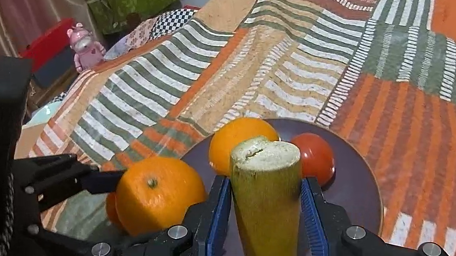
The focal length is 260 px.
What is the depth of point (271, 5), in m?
0.401
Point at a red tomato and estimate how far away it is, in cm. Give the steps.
Position in the image: (318, 162)
Edge pixels: (306, 133), (325, 184)
Span in pixels = sqrt((325 - 306)^2 + (184 - 133)^2) = 54 px
Real span ≈ 4.6 cm
Distance from the camera = focal length * real span / span in pixels = 260 * 4.6 / 54 = 22.1 cm
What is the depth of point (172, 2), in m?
1.489
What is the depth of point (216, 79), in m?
0.346
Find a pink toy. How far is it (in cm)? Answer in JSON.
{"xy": [88, 49], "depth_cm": 78.0}
